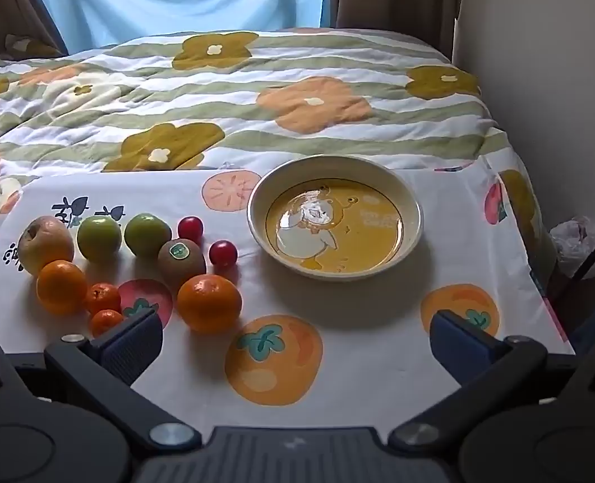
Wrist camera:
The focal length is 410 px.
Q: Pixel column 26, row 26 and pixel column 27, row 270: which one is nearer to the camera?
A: pixel column 27, row 270
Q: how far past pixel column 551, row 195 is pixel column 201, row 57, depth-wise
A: 237 millimetres
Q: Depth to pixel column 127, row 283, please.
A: 449 millimetres
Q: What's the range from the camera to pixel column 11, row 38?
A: 1427 millimetres
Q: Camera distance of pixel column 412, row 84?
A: 1122 millimetres
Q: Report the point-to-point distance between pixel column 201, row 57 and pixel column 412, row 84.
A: 680 millimetres
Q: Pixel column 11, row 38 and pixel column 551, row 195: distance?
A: 2231 millimetres
